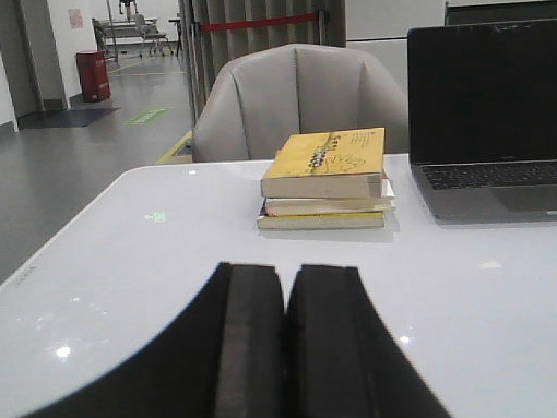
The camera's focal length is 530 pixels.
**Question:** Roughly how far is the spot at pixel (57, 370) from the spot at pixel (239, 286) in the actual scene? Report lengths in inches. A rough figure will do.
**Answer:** Approx. 15in

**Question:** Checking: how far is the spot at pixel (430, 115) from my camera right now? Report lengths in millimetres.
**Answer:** Approx. 797mm

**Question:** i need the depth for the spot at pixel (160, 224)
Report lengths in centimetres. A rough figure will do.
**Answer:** Approx. 70cm

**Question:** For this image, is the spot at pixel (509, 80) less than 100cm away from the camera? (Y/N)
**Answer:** Y

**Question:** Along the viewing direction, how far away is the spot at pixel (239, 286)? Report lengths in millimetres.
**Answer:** Approx. 108mm

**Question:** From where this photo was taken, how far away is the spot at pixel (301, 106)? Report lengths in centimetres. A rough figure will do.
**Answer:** Approx. 118cm

